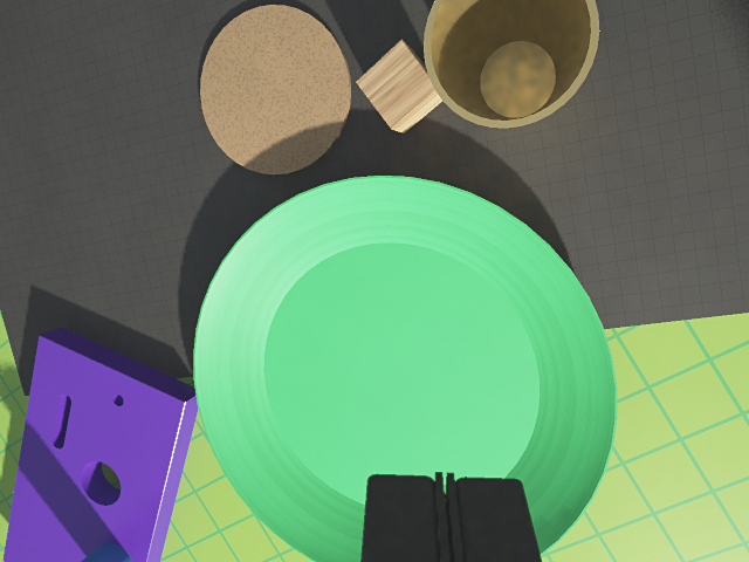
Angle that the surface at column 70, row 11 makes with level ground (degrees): 0
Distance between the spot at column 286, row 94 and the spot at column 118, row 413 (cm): 25.5
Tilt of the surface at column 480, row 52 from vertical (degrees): 6
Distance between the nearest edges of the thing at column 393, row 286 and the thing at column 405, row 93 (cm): 2.5
